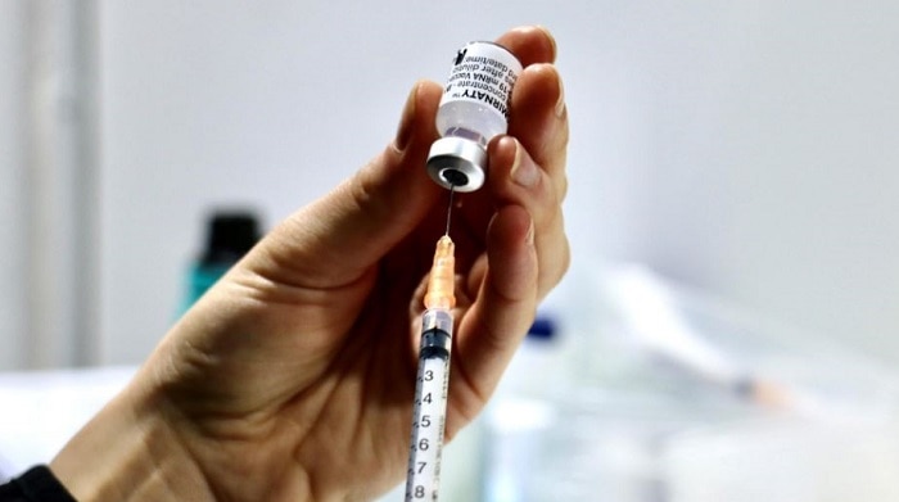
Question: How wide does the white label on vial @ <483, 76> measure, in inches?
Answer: 0.6

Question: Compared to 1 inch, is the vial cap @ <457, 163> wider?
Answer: nope

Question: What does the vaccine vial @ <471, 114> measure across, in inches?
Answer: 0.6

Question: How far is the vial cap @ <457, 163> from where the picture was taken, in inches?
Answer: 11.2

